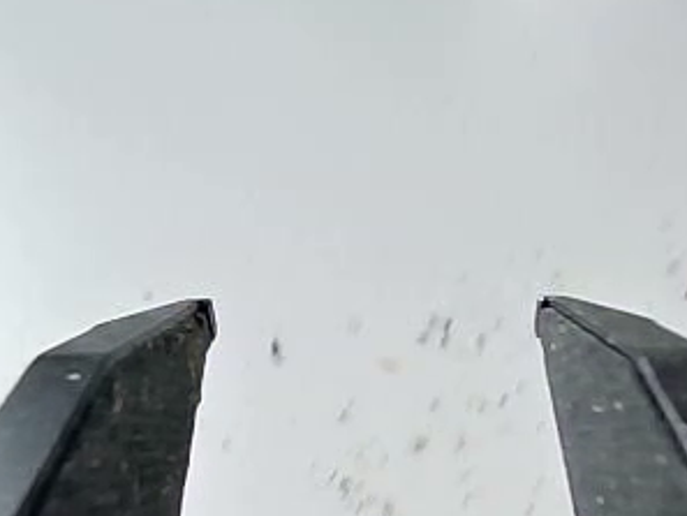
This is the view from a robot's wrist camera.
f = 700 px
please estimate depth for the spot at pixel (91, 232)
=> 21.0 cm
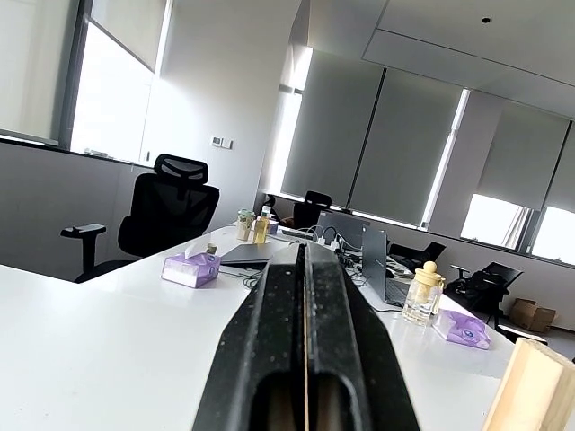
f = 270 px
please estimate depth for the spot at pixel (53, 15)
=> 131.0 cm
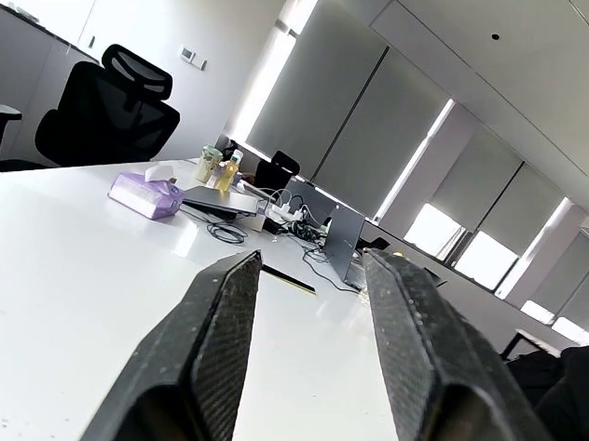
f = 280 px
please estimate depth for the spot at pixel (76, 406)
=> 20.8 cm
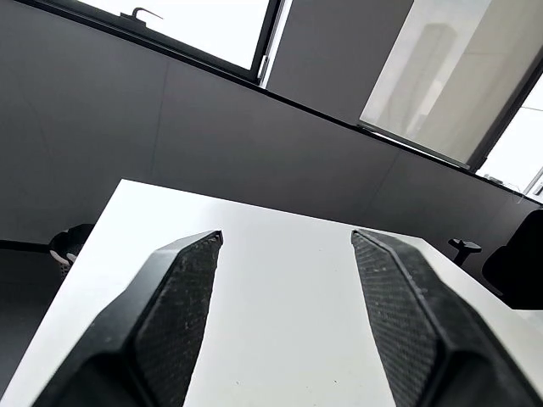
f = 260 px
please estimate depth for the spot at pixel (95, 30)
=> 75.3 cm
